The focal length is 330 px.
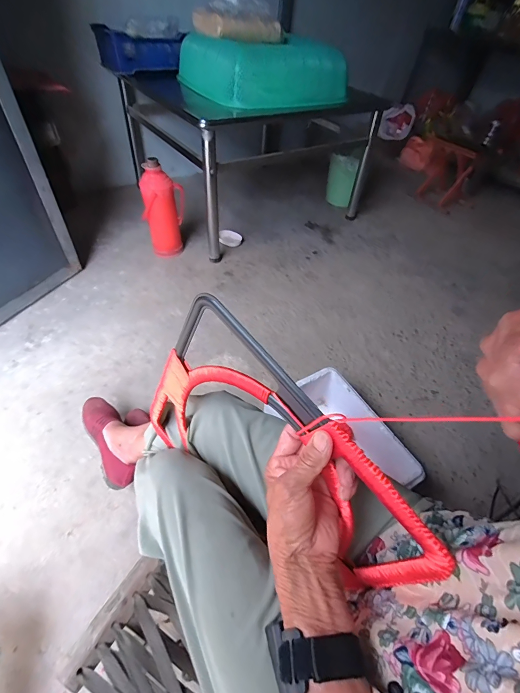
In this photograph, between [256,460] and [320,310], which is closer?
[256,460]

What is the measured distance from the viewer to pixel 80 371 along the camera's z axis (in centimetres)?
104.6

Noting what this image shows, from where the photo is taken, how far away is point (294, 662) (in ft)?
0.78

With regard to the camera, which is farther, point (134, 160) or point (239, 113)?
point (134, 160)

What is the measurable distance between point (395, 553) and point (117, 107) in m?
2.20

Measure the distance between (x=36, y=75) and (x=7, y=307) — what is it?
2.798 ft

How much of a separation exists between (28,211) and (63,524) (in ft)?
3.26

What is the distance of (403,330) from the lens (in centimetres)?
126.5

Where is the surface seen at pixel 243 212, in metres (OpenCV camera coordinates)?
(-0.086, -0.692, 1.718)

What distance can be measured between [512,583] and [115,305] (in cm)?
129.1

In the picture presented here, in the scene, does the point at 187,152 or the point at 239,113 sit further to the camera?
the point at 187,152

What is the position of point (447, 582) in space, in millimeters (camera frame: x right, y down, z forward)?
(154, 194, 274)

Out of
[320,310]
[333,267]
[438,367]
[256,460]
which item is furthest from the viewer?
[333,267]

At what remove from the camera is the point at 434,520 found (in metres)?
0.38

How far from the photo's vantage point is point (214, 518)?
1.239 feet

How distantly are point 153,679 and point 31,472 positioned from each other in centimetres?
59.6

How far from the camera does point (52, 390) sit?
3.251ft

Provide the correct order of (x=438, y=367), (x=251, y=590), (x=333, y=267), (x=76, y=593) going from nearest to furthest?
(x=251, y=590) < (x=76, y=593) < (x=438, y=367) < (x=333, y=267)

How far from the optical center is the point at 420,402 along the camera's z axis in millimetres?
1030

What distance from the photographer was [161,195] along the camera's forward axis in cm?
130.5

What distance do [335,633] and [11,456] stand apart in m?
0.90

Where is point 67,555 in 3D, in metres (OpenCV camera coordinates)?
(-0.405, 0.439, 0.701)

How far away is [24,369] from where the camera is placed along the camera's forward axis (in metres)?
1.03
